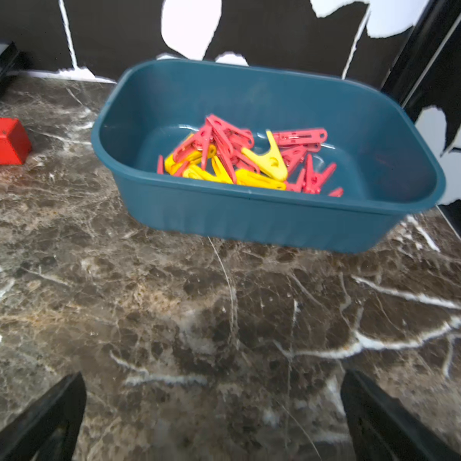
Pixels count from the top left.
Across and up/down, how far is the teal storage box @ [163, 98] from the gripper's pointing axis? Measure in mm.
To line the gripper up with the teal storage box @ [163, 98] in its own frame, it should move 49 mm left and 87 mm up.
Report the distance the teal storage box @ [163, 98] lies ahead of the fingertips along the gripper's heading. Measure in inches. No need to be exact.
In the pointing direction, the distance still to close between the jaws and the teal storage box @ [163, 98] is 9 in.
